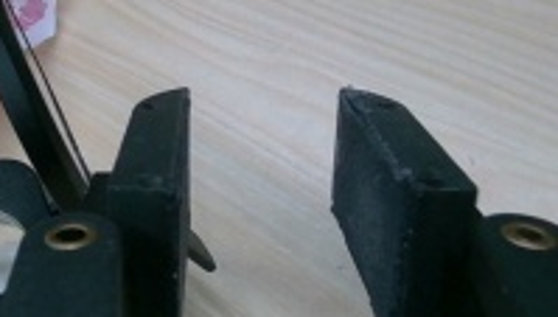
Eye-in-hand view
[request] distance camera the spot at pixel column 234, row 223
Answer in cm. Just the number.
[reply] 25.2
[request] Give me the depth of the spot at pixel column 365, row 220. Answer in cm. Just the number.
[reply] 9.1
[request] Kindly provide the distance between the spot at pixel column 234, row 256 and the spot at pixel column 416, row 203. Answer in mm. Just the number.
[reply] 174
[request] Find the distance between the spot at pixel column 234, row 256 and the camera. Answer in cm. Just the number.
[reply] 24.4
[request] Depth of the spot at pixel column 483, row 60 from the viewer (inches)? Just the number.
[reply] 10.8
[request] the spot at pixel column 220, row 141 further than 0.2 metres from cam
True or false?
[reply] true
